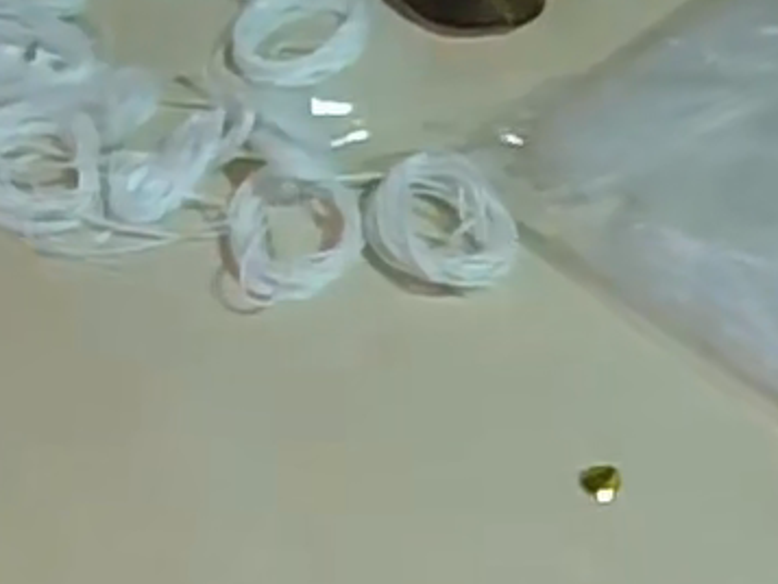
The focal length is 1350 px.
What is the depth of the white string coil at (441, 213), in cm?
33.4
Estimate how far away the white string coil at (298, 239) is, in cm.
33.3
